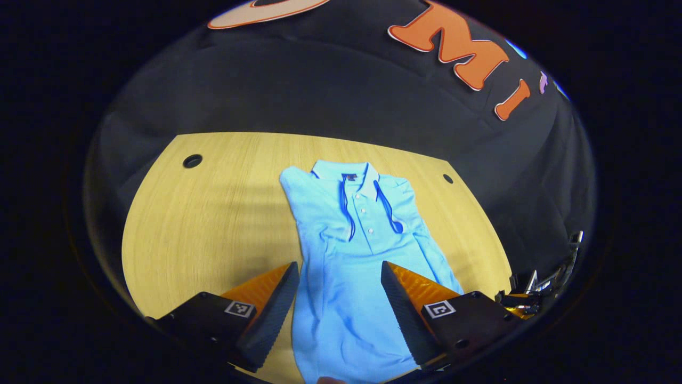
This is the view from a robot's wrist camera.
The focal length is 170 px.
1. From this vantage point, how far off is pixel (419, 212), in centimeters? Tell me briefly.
It's 40.6 cm away.
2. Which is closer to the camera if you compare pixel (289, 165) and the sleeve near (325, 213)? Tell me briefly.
Closer: the sleeve near (325, 213)
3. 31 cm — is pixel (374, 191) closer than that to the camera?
no
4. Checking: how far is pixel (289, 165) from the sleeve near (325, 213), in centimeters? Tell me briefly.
It comes to 17.0 cm.
